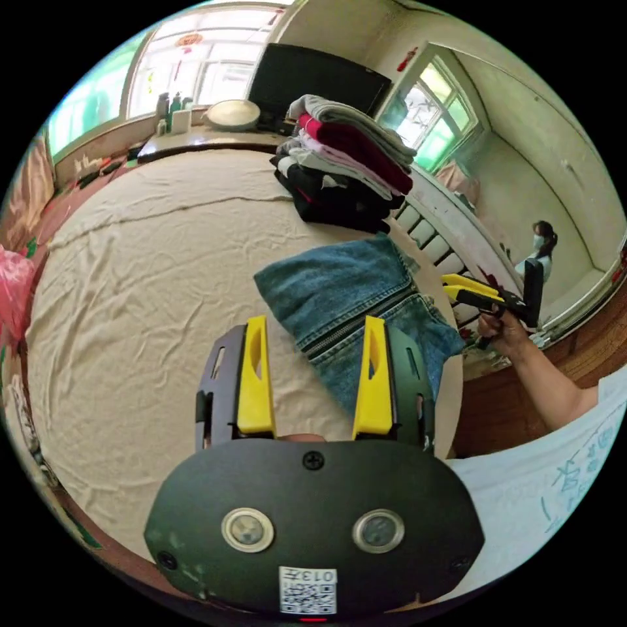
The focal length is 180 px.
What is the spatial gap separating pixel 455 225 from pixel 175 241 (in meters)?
1.449

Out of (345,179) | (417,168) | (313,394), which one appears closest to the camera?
(313,394)

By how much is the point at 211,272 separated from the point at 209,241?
0.097 m

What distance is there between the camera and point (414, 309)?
35.9 cm

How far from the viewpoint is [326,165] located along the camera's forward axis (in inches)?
15.09

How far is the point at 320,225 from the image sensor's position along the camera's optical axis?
0.535 metres

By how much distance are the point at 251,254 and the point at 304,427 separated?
365 millimetres

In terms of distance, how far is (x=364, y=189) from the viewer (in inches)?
18.71

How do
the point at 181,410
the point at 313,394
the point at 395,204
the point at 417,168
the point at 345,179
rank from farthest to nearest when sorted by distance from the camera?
the point at 417,168 → the point at 395,204 → the point at 345,179 → the point at 313,394 → the point at 181,410

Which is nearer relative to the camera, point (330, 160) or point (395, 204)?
point (330, 160)

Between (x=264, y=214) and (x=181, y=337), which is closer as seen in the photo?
(x=181, y=337)

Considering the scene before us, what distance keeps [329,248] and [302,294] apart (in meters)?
0.115

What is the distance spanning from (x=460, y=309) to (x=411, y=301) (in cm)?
105.4

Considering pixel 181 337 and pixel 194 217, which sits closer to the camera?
pixel 181 337

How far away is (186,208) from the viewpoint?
378 millimetres

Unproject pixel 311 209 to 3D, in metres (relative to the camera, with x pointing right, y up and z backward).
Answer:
(-0.013, 0.321, -0.485)

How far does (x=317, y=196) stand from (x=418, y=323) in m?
0.421

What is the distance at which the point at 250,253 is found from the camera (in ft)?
1.265

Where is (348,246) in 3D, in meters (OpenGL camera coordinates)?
(0.063, 0.142, -0.343)

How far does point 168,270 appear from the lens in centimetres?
29.1

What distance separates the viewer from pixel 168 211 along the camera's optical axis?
35.0cm

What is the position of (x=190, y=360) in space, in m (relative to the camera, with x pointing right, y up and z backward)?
(-0.199, -0.065, -0.246)

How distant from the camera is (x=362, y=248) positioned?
35.6cm
